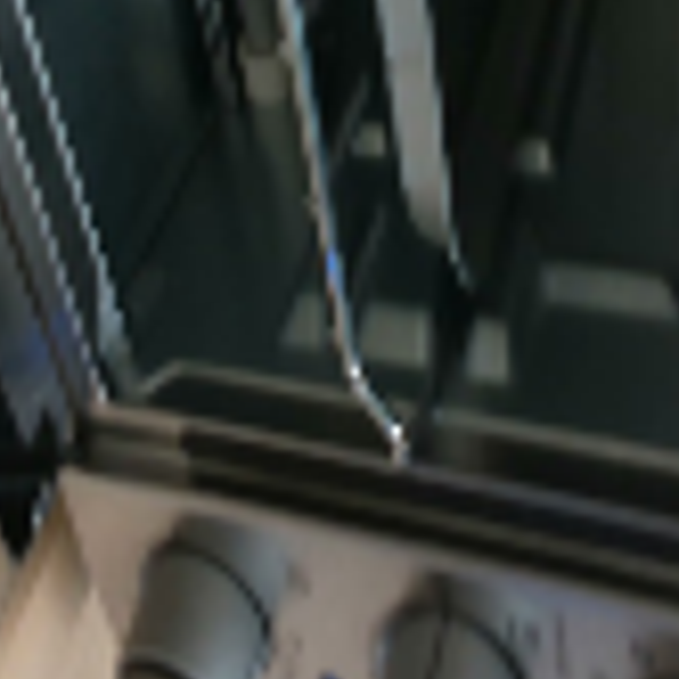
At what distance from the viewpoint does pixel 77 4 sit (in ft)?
0.832

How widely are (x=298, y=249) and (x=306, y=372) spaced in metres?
0.034

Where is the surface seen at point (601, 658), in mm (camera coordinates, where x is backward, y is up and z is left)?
(-228, -54, -59)

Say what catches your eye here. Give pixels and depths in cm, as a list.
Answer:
- oven [462, 364]: 24.3 cm

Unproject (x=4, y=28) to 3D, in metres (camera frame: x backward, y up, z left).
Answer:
(-0.229, 0.052, 0.074)

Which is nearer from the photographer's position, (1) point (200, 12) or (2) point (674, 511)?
(2) point (674, 511)

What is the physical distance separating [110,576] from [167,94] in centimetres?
10.2

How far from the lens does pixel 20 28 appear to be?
0.234 metres

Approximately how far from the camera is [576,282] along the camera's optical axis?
0.251 metres

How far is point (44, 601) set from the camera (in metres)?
0.290

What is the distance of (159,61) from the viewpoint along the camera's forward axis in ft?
0.948

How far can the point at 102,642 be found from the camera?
0.317 metres

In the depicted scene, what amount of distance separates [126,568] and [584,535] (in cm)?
12.2

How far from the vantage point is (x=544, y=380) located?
23.7 centimetres

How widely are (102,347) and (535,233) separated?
0.114m

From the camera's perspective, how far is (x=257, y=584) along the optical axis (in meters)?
0.257
